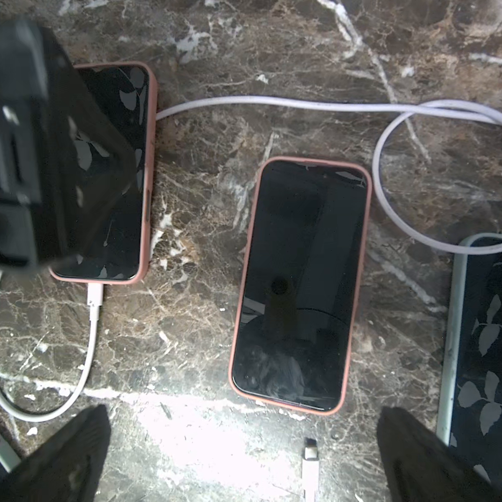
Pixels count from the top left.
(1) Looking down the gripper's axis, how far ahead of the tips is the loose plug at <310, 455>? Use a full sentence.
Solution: Looking down the gripper's axis, the fingertips are behind the loose plug at <310, 455> by 4.6cm.
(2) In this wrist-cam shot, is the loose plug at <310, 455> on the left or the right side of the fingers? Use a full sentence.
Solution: With respect to the fingers, the loose plug at <310, 455> is located on the right.
